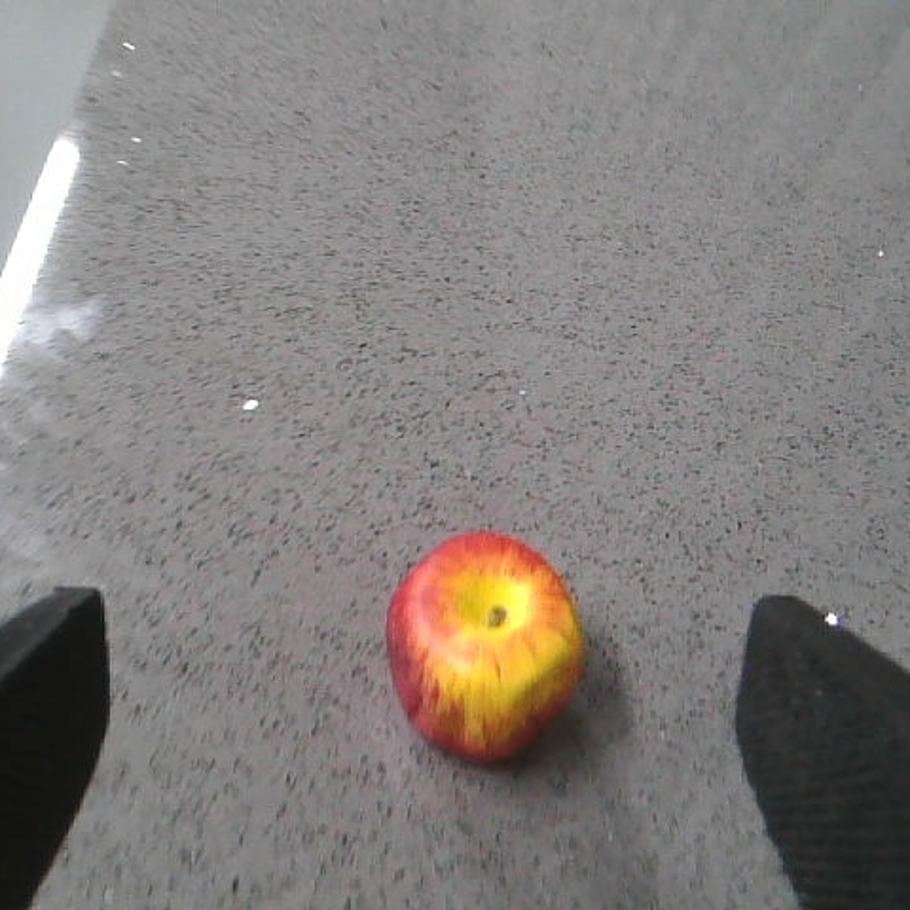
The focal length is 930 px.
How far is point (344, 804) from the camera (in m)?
0.346
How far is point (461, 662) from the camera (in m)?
0.319
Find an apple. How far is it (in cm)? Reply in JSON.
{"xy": [486, 645], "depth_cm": 32.2}
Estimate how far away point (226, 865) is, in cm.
32.8
